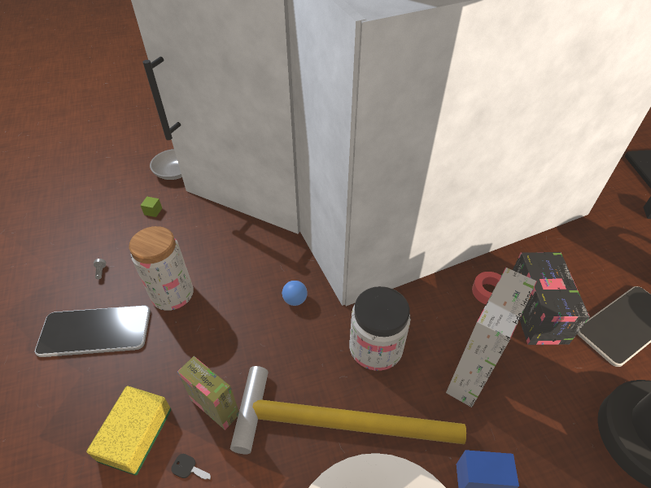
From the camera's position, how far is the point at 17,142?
3.452 feet

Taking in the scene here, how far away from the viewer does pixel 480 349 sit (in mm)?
562

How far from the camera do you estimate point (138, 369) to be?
694mm

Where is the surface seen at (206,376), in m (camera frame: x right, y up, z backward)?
(-0.147, -0.164, -0.593)

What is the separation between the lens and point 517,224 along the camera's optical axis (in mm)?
816

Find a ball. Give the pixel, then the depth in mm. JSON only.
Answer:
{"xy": [294, 293], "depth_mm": 740}

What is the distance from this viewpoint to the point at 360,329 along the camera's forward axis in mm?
636

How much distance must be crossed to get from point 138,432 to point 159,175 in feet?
1.689

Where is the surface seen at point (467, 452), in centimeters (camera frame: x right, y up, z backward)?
(16.8, -24.7, -56.7)

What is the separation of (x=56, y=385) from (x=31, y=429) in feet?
0.206

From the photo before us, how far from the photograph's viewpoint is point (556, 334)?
0.700 metres

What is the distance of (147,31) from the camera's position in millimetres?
701

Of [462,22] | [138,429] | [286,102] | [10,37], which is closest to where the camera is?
[462,22]

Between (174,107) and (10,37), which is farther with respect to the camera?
(10,37)

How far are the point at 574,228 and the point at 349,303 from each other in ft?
1.485

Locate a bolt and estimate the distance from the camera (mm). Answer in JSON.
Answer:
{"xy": [99, 267], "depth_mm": 803}

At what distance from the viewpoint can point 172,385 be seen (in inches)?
26.70

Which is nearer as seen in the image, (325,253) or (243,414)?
(243,414)

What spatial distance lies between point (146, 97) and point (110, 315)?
0.647 metres
